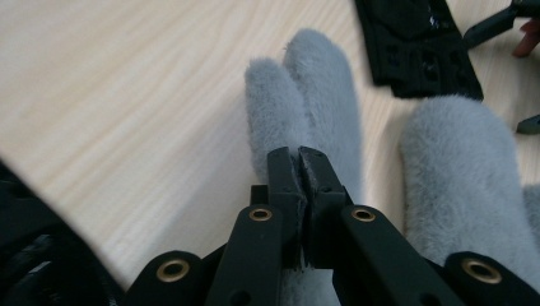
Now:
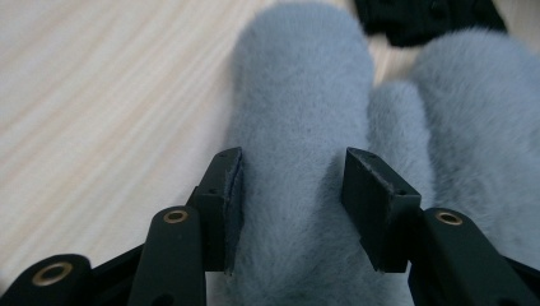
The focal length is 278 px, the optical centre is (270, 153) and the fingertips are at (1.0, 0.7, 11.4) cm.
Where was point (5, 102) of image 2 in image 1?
[98, 116]
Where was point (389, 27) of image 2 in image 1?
[393, 82]
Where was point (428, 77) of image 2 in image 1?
[421, 128]
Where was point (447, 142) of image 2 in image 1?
[431, 177]
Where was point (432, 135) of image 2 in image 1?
[421, 171]
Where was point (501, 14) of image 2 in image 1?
[479, 81]
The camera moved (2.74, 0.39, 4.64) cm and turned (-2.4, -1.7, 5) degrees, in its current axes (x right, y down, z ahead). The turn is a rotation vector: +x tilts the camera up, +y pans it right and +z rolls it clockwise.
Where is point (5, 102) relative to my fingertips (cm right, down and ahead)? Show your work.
In image 1: (98, 116)
Lens distortion: small
With the camera's turn undone = (98, 116) rotated by (2.4, 1.7, -5) degrees = (105, 119)
Disparity in x = 105 − 5 = 100 px
Pixels from centre = 105 − 270 = -165 px
Depth = (focal length × move right − pixels from centre × move ahead) ÷ disparity = (278 × 2.74 − (-165) × 4.64) ÷ 100 = (761.72 − (-765.6)) ÷ 100 = 1527.32 ÷ 100 = 15.3 cm
Right of the camera = (x − centre x) × depth ÷ focal length = (5 − 270) × 15.3 ÷ 278 = -14.6 cm
Down from the camera = (y − centre y) × depth ÷ focal length = (102 − 153) × 15.3 ÷ 278 = -2.8 cm
From the fingertips = (right, down, depth) − fingertips = (-14.6, -2.8, 15.3) − (1.0, 0.7, 11.4) = (-15.6, -3.5, 3.9) cm
Between the fingers? no
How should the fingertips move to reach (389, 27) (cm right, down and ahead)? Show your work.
In image 1: (393, 82)
Lens distortion: small
With the camera's turn undone = (393, 82) rotated by (2.4, 1.7, -5) degrees = (397, 57)
Disparity in y = 57 − 27 = 30 px
Pixels from centre = 57 − 153 = -96 px
Depth = (focal length × move down − pixels from centre × move ahead) ÷ disparity = (278 × 0.39 − (-96) × 4.64) ÷ 30 = (108.42 − (-445.44)) ÷ 30 = 553.86 ÷ 30 = 18.5 cm
Right of the camera = (x − centre x) × depth ÷ focal length = (389 − 270) × 18.5 ÷ 278 = 7.9 cm
Down from the camera = (y − centre y) × depth ÷ focal length = (27 − 153) × 18.5 ÷ 278 = -8.4 cm
From the fingertips = (right, down, depth) − fingertips = (7.9, -8.4, 18.5) − (1.0, 0.7, 11.4) = (6.9, -9.1, 7.1) cm
Between the fingers? no
